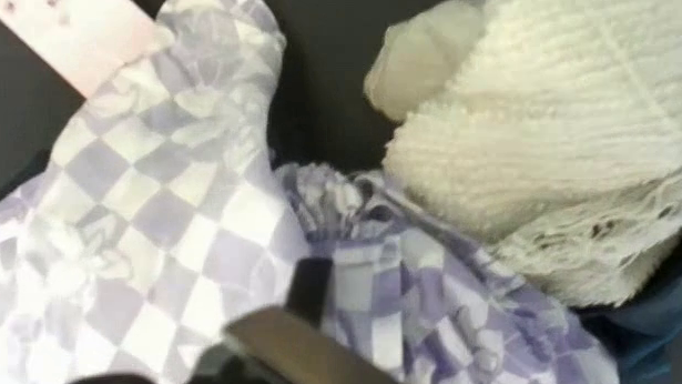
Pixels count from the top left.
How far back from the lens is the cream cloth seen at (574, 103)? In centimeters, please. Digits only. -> 22
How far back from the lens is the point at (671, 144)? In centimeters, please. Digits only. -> 22
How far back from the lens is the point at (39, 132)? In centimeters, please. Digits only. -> 34
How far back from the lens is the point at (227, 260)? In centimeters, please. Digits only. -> 22
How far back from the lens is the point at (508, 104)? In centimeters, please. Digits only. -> 23
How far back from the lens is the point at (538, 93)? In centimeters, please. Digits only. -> 22
